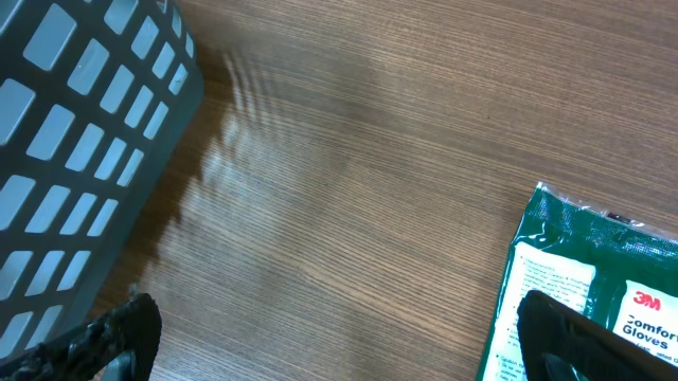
Q1. Could you tell me how far to the left or right the green packet located at [589, 255] is from the fingers? Roughly is fine. Tell me briefly.
A1. Just about 17 cm to the right.

